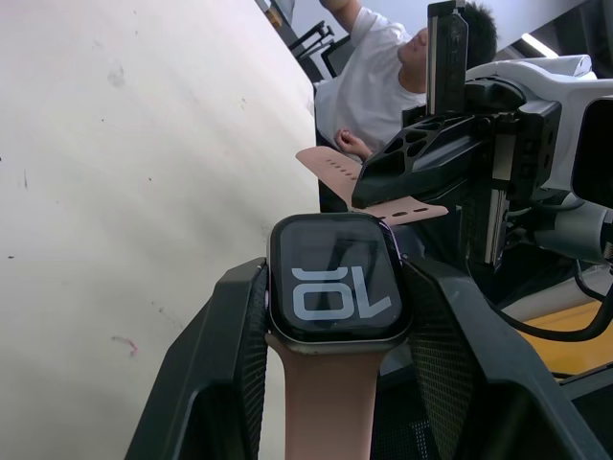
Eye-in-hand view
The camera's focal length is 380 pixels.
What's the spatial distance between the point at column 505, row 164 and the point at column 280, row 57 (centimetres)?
45.6 centimetres
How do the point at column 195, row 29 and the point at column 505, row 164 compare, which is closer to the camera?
The point at column 505, row 164
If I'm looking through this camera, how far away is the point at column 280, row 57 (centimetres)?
53.8 centimetres
